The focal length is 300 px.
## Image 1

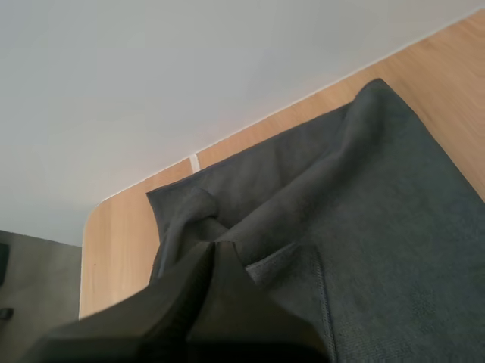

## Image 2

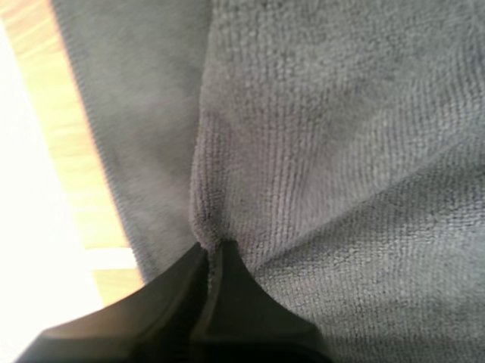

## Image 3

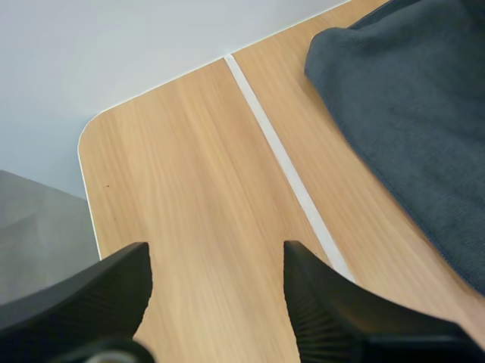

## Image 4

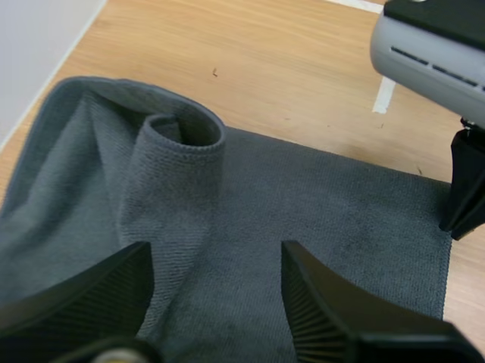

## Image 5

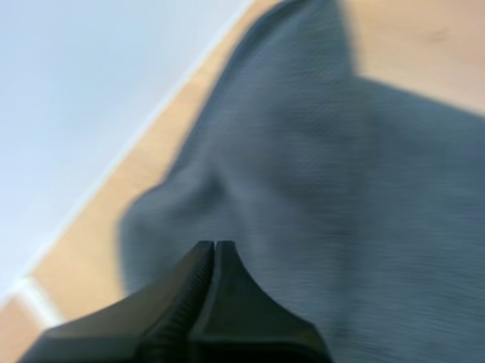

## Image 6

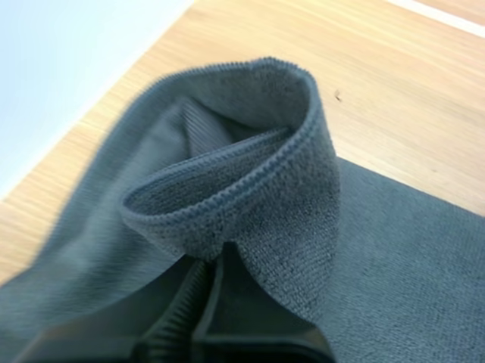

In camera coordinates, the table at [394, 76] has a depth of twenty-three centimetres.
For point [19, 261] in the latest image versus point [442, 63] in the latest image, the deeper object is point [442, 63] in the latest image.
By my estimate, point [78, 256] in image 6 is sixteen centimetres from the camera.
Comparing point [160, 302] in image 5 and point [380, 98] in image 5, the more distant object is point [380, 98] in image 5.
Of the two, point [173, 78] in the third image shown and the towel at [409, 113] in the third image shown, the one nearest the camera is the towel at [409, 113] in the third image shown.
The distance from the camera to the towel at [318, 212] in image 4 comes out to twenty-one centimetres.
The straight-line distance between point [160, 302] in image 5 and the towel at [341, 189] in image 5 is fourteen centimetres.
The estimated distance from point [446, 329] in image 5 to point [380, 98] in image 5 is fourteen centimetres.
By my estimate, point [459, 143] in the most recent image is twenty-one centimetres from the camera.
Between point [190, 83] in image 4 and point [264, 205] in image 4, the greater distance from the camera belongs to point [190, 83] in image 4.
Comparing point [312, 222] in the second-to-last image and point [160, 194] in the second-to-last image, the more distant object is point [160, 194] in the second-to-last image.
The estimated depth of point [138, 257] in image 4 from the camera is eleven centimetres.
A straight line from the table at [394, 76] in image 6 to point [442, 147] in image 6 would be seven centimetres long.
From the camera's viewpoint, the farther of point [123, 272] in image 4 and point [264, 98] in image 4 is point [264, 98] in image 4.
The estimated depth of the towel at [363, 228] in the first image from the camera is thirty centimetres.
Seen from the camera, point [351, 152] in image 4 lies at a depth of twenty-five centimetres.
